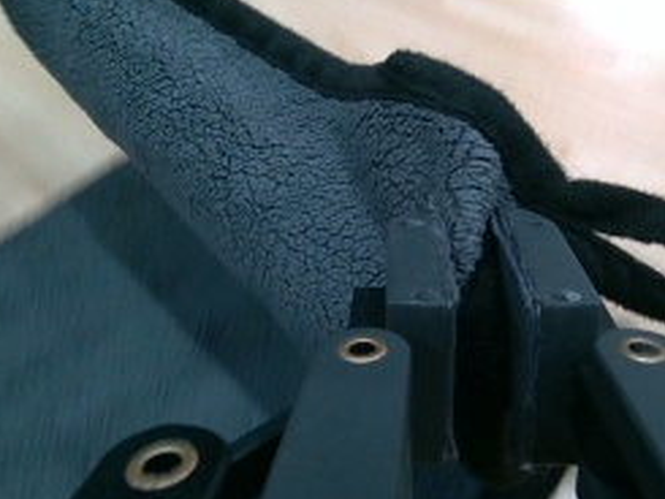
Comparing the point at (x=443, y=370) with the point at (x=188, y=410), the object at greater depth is the point at (x=188, y=410).
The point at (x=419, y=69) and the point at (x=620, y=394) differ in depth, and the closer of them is the point at (x=620, y=394).
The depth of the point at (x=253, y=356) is 188 mm.
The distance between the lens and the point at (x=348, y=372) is 68 mm.
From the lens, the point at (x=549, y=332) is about 74 mm away.
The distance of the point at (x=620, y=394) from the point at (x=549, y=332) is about 14 mm.
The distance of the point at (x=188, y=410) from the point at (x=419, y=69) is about 121 mm.
